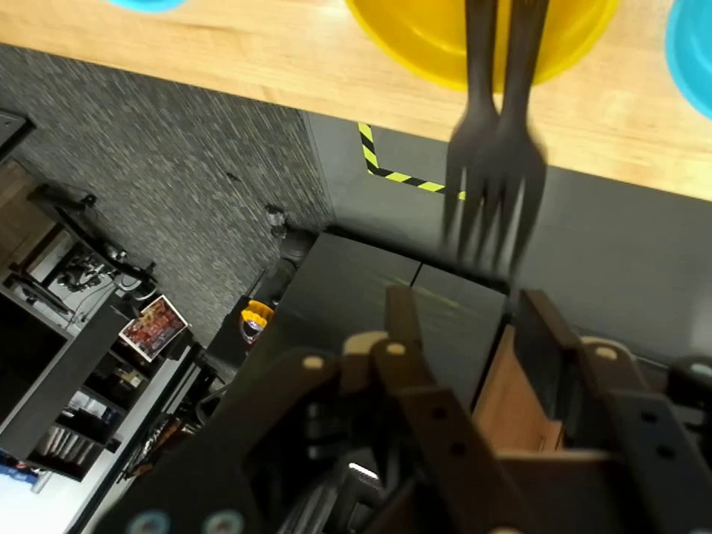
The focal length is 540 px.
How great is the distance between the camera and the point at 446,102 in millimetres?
368

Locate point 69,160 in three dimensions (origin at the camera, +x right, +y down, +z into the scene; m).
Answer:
(-1.829, -0.681, 3.531)

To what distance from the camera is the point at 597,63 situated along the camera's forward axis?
11.67 inches

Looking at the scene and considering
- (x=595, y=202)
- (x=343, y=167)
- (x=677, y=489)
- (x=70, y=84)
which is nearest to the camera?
(x=677, y=489)

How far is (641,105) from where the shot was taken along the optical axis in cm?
30.6

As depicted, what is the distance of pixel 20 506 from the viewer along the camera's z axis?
12.582 feet

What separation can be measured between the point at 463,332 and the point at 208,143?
1.488 meters

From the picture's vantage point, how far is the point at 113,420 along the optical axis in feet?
14.214

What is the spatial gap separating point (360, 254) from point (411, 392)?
234.0 cm

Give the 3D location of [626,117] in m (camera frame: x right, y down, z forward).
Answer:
(0.159, -0.088, 0.316)

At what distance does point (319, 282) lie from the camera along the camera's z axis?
7.757 ft

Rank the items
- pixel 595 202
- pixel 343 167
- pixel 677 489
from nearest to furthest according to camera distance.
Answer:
pixel 677 489 → pixel 595 202 → pixel 343 167

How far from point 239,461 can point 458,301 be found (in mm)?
2207

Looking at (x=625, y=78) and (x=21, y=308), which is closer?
(x=625, y=78)

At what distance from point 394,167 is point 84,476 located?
360.3 centimetres

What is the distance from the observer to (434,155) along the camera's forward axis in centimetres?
193.8

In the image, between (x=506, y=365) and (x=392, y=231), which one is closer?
(x=506, y=365)

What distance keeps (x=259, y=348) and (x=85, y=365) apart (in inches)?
95.29

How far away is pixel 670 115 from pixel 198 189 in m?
2.963

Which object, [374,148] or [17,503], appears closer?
[374,148]

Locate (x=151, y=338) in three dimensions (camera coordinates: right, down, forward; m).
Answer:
(-1.701, 0.597, 4.587)

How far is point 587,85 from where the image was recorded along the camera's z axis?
310 millimetres

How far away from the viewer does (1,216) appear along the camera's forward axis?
3.633 m
